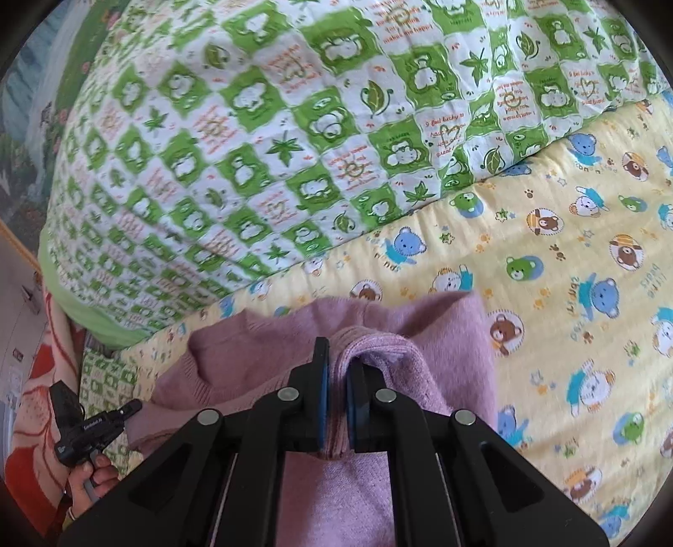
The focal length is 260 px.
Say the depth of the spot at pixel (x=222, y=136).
The depth is 167 mm.
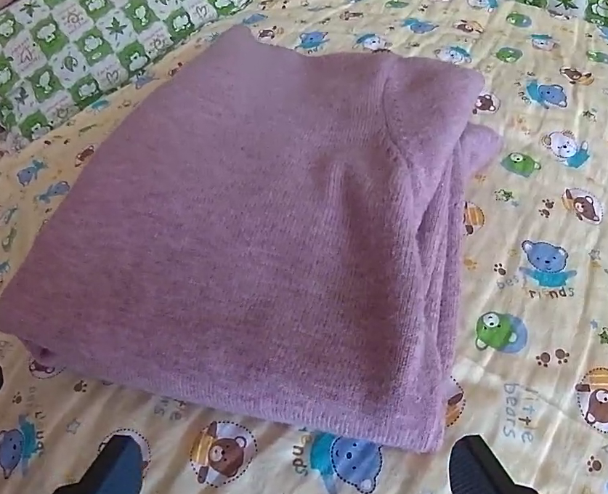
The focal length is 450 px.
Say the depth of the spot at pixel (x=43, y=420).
The depth is 191 mm.
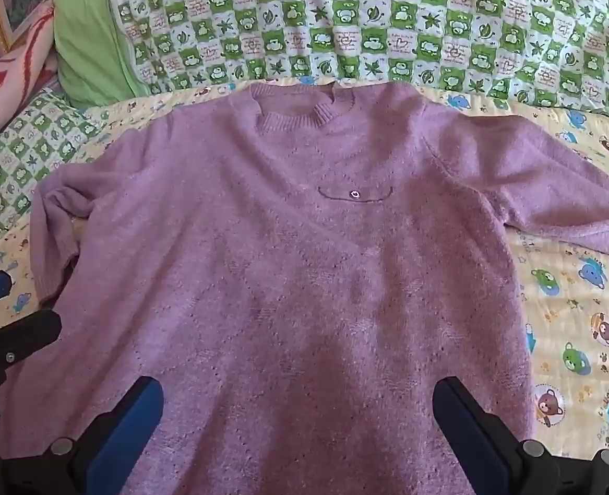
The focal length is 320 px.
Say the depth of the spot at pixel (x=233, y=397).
The depth is 187 mm.
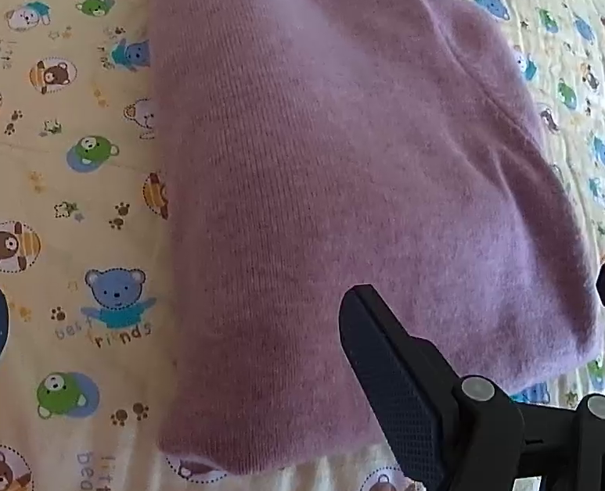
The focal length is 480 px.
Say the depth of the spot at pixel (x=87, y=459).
The depth is 189 mm.
